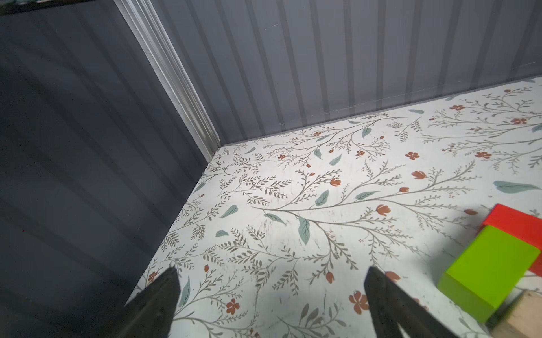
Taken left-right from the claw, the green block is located 148 millimetres right.
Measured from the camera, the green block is 135 millimetres away.
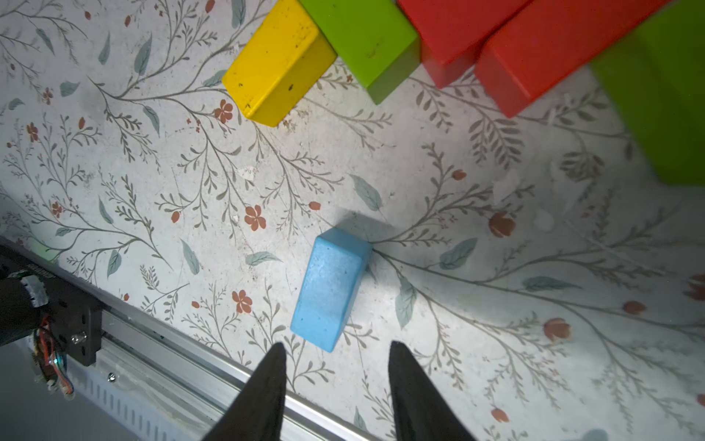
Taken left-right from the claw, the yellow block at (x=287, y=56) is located 29 millimetres left.
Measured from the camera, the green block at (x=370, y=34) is 113 millimetres away.
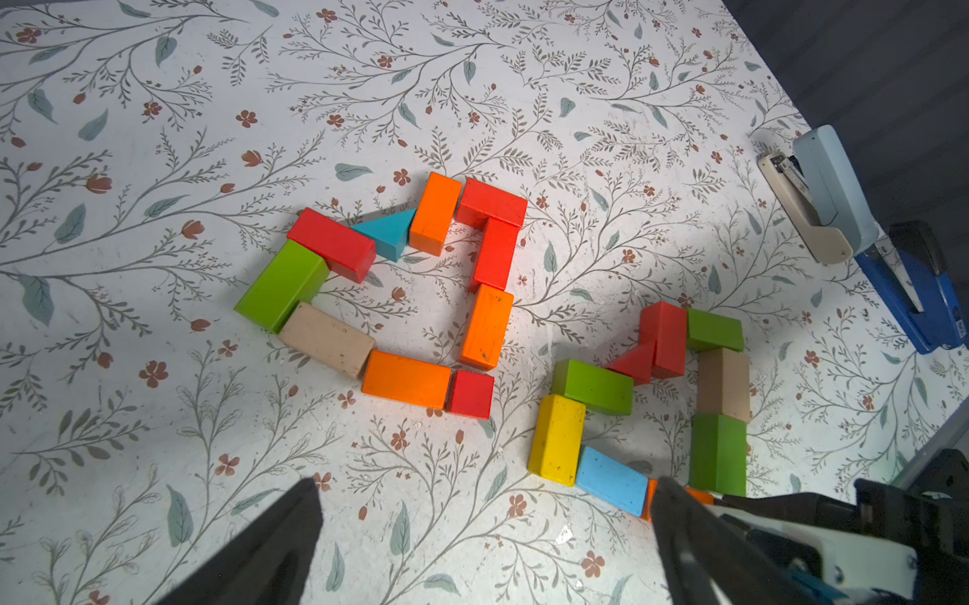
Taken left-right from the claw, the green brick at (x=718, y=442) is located 201 millimetres right.
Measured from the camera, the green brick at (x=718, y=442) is 292 millimetres away.
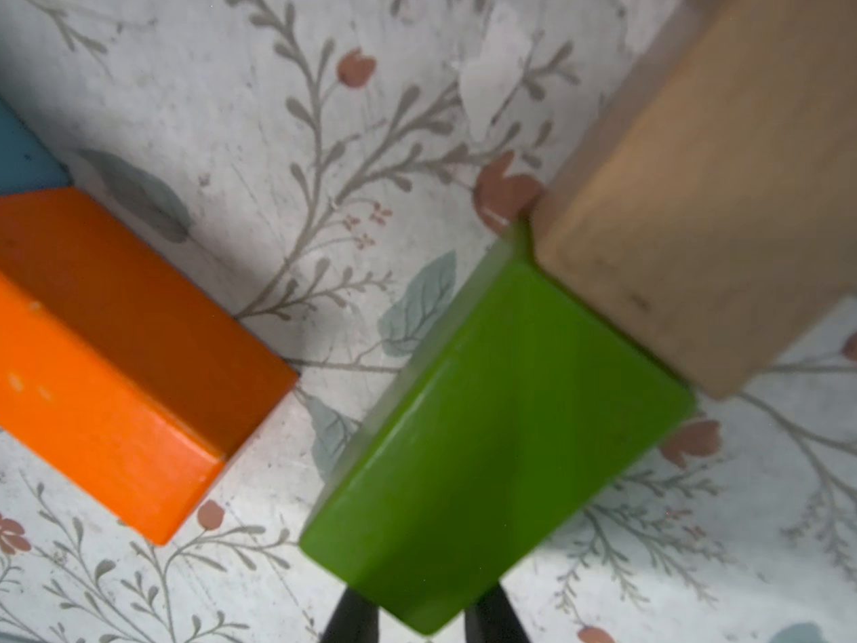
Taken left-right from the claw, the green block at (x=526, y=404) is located 13 millimetres right.
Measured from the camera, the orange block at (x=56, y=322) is 72 millimetres away.
